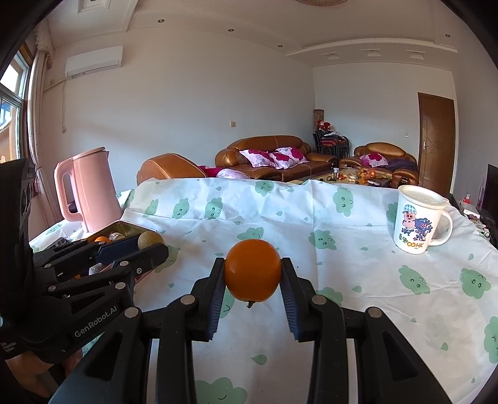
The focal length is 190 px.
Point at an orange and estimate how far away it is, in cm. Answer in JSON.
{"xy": [253, 265], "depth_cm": 10.3}
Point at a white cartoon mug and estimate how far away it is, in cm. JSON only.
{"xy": [415, 220], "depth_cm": 21.3}
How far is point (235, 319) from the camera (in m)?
0.179
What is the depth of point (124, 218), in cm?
41.8
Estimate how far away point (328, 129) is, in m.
3.753
